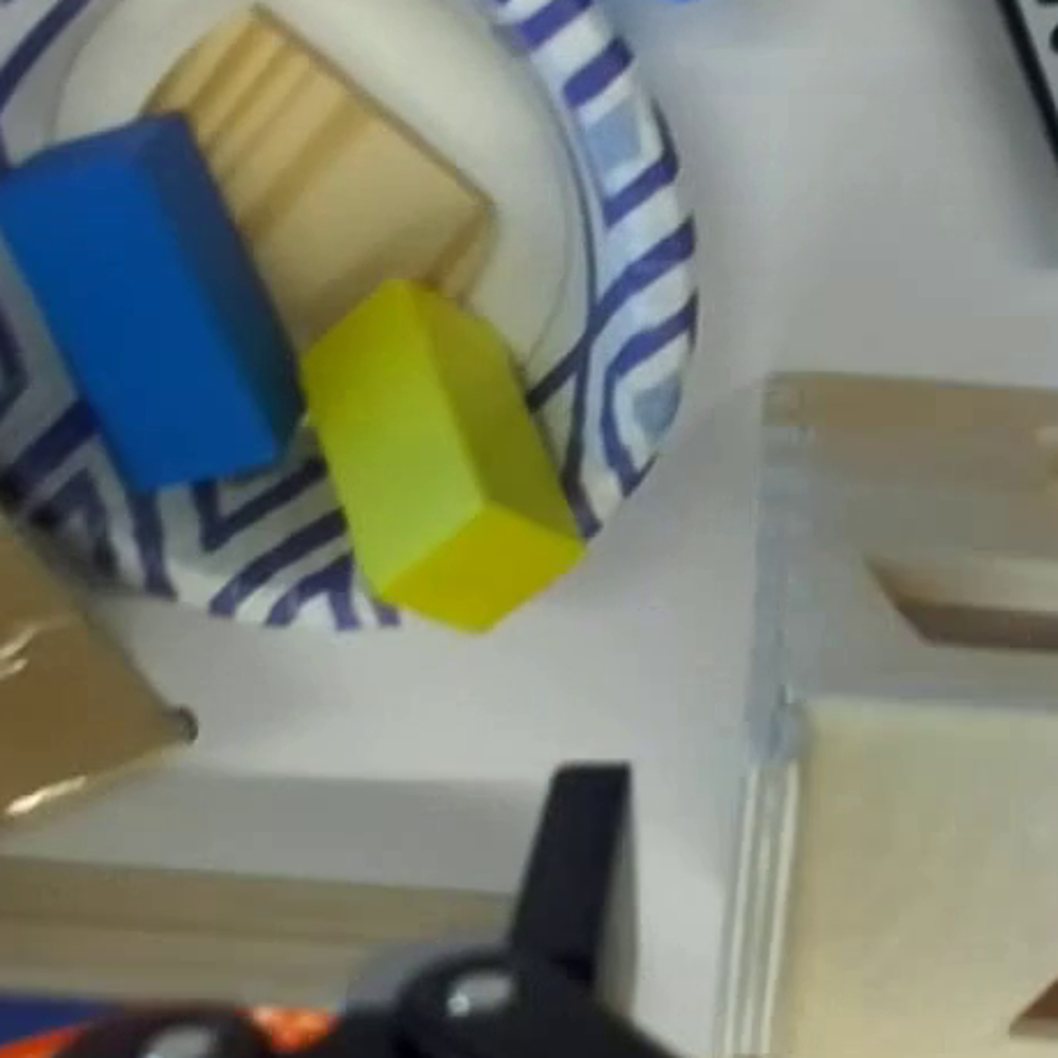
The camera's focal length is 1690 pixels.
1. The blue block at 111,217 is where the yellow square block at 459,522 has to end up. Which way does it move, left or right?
left
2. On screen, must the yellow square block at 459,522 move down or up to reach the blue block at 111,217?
up
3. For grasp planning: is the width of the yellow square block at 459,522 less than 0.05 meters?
yes
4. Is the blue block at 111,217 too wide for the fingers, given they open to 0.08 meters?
no
